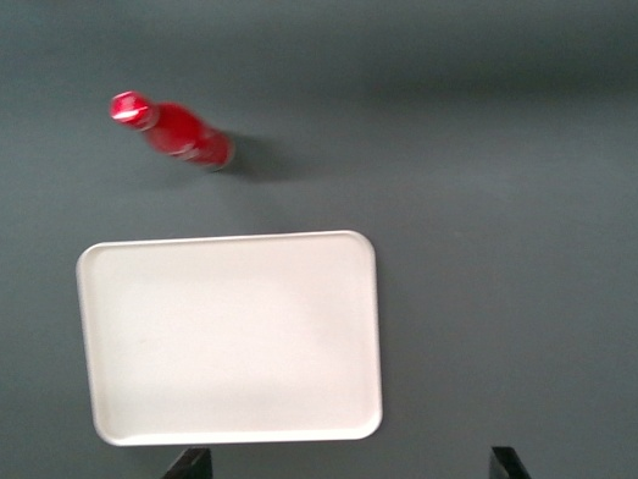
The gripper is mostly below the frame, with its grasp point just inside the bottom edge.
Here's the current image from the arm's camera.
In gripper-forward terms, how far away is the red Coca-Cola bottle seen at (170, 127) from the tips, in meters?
~0.322 meters
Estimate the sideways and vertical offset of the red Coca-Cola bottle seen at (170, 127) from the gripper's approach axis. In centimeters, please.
Left: 19.1 centimeters, then up: 17.4 centimeters
